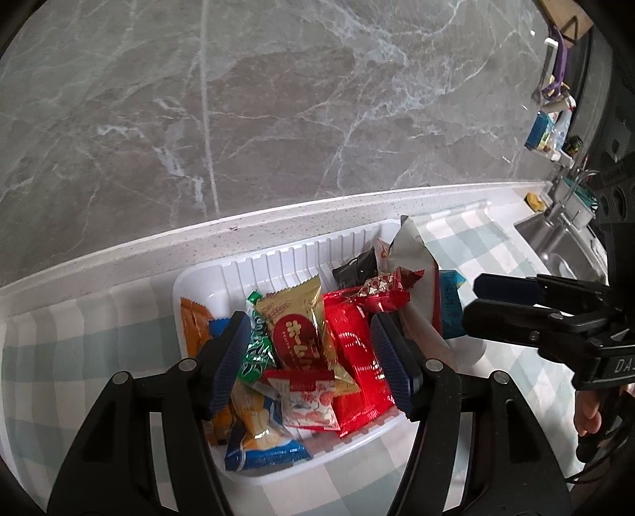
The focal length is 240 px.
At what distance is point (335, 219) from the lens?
0.273 m

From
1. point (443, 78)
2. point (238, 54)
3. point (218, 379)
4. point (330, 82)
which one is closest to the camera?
point (218, 379)

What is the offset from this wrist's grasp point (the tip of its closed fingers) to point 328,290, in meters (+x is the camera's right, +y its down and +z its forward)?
(0.019, 0.003, 0.127)

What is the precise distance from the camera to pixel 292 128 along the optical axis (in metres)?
0.186

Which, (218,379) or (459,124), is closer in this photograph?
(218,379)

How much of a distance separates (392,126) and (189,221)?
225mm

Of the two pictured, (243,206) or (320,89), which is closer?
(320,89)

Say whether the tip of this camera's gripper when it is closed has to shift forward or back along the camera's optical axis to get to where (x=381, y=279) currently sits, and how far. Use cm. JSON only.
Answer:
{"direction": "forward", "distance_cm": 5.0}

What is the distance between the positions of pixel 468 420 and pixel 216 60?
38.1cm

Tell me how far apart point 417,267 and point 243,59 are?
228 millimetres

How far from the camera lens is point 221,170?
190 mm

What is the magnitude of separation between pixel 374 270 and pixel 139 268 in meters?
0.238

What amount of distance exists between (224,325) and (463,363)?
0.230m

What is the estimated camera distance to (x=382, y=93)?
18.5 centimetres

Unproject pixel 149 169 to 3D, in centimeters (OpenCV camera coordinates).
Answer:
(-12.8, -6.8, 15.7)

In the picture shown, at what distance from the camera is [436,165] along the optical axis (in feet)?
0.965

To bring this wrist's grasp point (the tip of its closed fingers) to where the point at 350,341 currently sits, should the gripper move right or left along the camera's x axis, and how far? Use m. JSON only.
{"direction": "right", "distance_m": 0.029}

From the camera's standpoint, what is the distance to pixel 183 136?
0.498 feet

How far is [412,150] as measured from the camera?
0.256 meters

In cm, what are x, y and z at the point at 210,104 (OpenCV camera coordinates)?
(-7.2, -10.9, 14.3)

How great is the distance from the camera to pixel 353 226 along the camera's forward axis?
0.292 metres

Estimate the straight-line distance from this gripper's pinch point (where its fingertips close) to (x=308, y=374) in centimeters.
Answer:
4.0

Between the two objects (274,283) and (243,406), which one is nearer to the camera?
(243,406)

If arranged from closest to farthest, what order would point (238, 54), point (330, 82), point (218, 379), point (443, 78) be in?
1. point (218, 379)
2. point (238, 54)
3. point (330, 82)
4. point (443, 78)

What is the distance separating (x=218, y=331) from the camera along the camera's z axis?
193 mm

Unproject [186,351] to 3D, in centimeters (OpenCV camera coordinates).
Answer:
(-9.8, 7.6, 16.7)

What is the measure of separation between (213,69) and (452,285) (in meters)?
0.273
